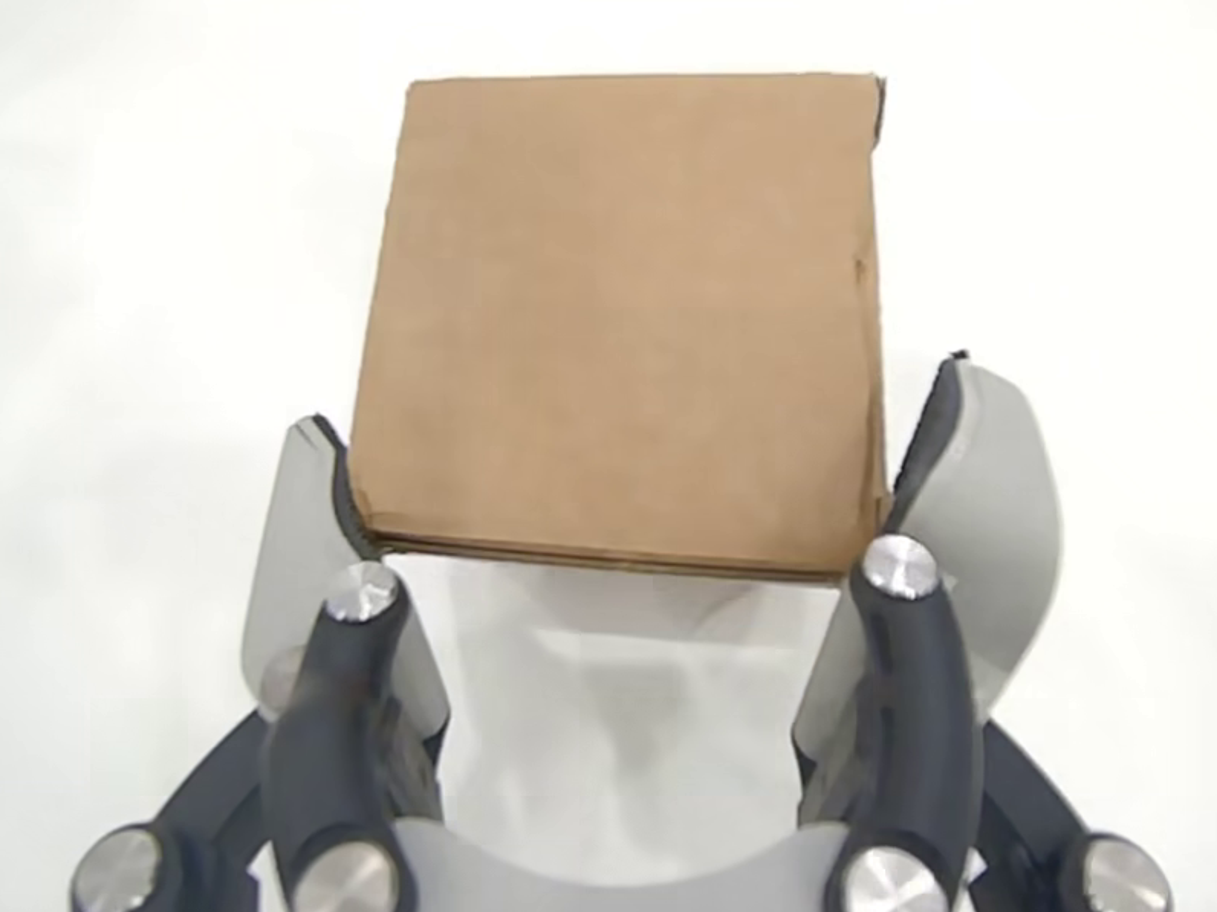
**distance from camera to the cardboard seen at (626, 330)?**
Estimated at 11.1 cm.

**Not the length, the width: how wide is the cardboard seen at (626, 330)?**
Just about 7.9 cm.

